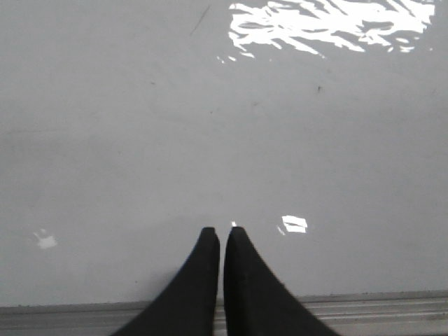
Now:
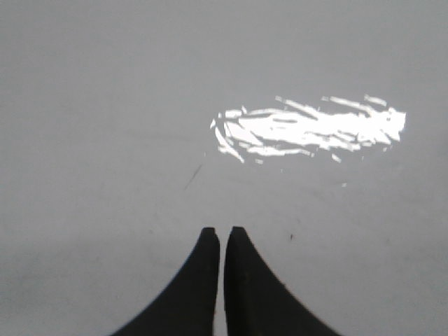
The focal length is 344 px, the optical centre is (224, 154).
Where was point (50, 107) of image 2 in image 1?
out of view
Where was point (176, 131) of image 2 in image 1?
out of view
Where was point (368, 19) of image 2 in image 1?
out of view
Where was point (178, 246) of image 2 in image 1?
[187, 101]
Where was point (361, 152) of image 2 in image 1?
out of view
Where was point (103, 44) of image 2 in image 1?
out of view
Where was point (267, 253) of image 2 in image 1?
[289, 108]
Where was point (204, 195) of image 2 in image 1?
[214, 42]
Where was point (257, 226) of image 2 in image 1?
[278, 78]
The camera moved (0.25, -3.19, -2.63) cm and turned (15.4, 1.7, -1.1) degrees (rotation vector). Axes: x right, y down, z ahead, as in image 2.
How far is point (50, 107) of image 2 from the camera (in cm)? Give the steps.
Same point in image 1: out of view, so can't triangulate
Depth by eye: about 21.3 cm
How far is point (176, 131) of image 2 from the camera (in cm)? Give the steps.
Same point in image 1: out of view, so can't triangulate
Depth by eye: about 21.4 cm
